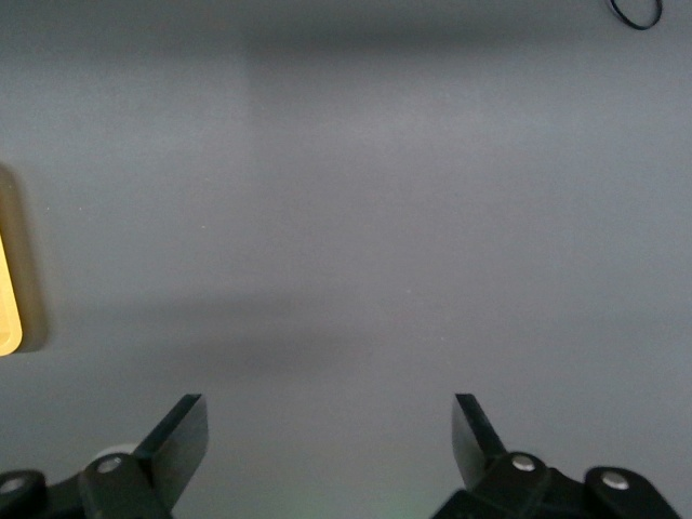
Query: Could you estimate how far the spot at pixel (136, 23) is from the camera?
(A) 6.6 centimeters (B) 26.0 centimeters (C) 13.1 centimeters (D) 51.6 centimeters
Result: D
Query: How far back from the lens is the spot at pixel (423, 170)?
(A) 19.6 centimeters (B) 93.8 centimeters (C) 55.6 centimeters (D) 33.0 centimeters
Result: C
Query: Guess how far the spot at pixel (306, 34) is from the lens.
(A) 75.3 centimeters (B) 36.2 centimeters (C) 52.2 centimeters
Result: C
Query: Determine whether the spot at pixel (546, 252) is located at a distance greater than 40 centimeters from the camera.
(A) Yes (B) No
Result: A
